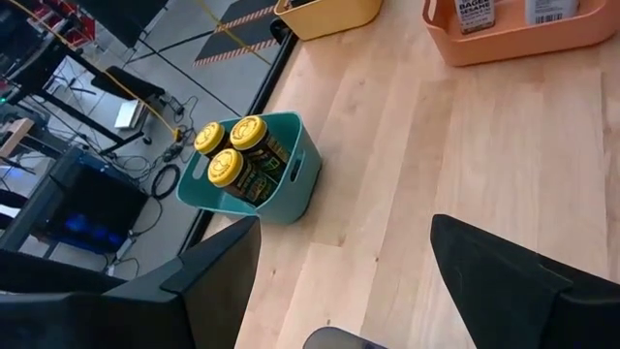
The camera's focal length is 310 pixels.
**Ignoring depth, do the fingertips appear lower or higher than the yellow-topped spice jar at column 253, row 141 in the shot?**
In the shot, the fingertips appear lower than the yellow-topped spice jar at column 253, row 141.

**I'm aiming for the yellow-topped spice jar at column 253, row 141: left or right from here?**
The yellow-topped spice jar at column 253, row 141 lies to the gripper's left.

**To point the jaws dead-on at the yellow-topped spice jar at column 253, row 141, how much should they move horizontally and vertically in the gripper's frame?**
The in-plane displacement from the gripper axis to the yellow-topped spice jar at column 253, row 141 amounts to 8.5 cm to the left and 3.6 cm down.

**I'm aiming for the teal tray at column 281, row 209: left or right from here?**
The teal tray lies to the gripper's left.

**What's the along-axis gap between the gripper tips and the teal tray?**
Depth-wise, along the approach, the teal tray lies in front of the fingers by 25.4 cm.

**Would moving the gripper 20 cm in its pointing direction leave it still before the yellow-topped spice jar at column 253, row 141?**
Yep

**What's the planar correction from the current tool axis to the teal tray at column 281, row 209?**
Aligning the claw with the teal tray at column 281, row 209 in the gripper frame takes 4.9 cm to the left and 11.4 cm down.

